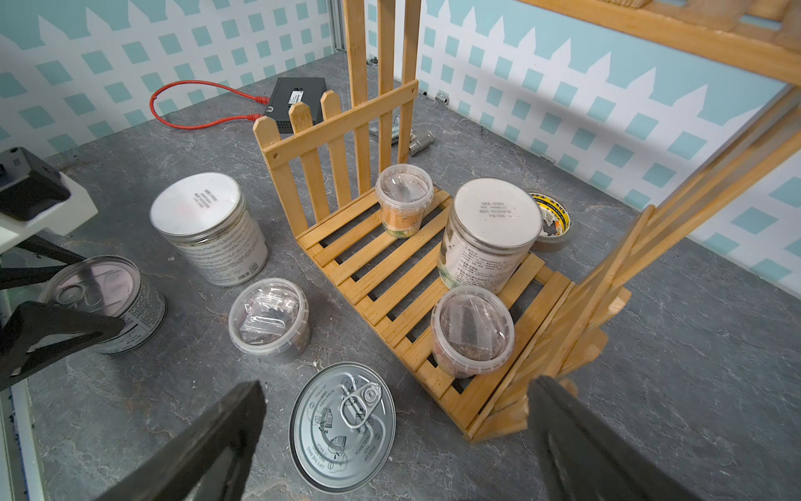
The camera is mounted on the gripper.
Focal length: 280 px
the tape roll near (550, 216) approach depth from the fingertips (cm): 33.6
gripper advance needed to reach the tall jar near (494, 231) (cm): 17.3
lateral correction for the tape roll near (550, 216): right
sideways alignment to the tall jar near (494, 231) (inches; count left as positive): -3.5
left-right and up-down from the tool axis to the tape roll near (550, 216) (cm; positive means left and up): [-23.3, -6.8]
